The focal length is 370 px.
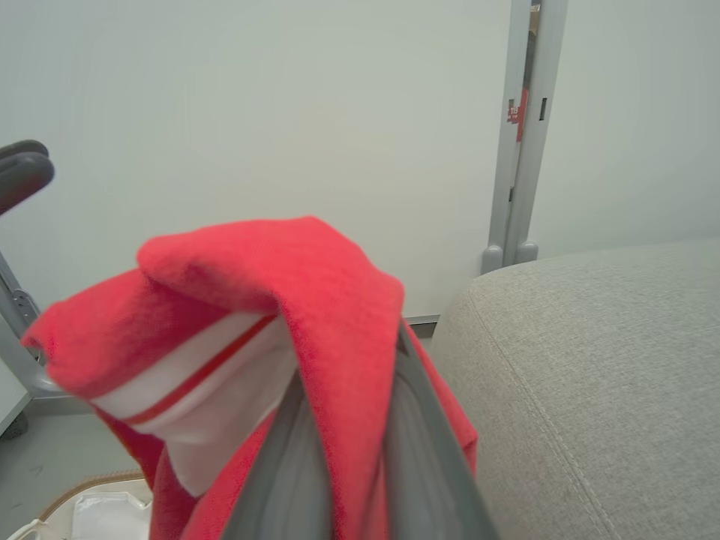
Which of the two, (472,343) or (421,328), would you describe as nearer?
(472,343)

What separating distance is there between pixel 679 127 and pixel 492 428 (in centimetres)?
65.8

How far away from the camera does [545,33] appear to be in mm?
555

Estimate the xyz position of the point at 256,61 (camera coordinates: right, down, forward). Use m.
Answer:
(-0.156, -0.317, 0.545)

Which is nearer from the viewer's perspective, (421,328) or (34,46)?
(34,46)

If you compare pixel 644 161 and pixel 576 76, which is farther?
pixel 644 161

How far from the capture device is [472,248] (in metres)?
0.731

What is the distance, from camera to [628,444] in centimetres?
24.3

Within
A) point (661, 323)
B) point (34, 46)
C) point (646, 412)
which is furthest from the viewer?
point (34, 46)

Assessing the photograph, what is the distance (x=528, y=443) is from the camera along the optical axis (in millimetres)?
283

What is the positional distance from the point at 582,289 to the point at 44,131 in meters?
0.805

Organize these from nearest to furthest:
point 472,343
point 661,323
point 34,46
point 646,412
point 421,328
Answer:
1. point 646,412
2. point 661,323
3. point 472,343
4. point 34,46
5. point 421,328

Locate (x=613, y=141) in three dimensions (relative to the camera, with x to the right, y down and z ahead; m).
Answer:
(0.440, -0.223, 0.640)

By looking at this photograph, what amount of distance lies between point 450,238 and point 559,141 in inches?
9.69

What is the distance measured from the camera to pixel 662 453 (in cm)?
23.0

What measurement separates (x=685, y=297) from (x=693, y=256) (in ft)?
0.356

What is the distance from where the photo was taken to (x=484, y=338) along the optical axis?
1.239 ft

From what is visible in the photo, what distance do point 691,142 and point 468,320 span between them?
589 millimetres

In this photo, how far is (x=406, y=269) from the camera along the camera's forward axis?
0.741 m

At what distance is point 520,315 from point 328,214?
0.402 m

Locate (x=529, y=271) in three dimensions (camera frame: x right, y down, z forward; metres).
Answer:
(0.199, 0.001, 0.438)

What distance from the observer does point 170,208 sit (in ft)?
2.133

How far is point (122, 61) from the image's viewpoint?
20.77 inches
